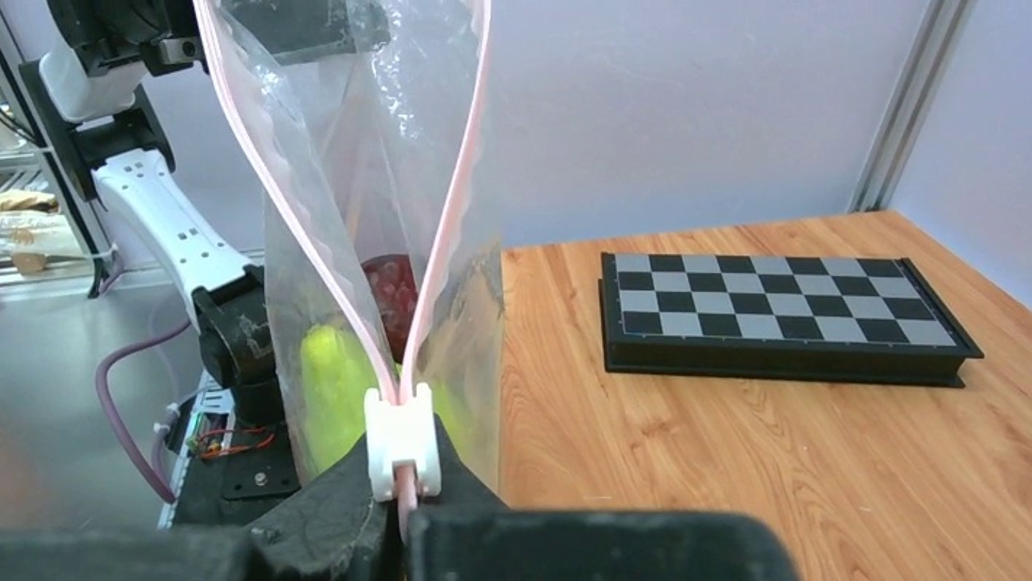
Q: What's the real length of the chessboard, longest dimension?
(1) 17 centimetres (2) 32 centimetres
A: 2
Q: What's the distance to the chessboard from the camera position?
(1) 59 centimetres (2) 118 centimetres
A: 1
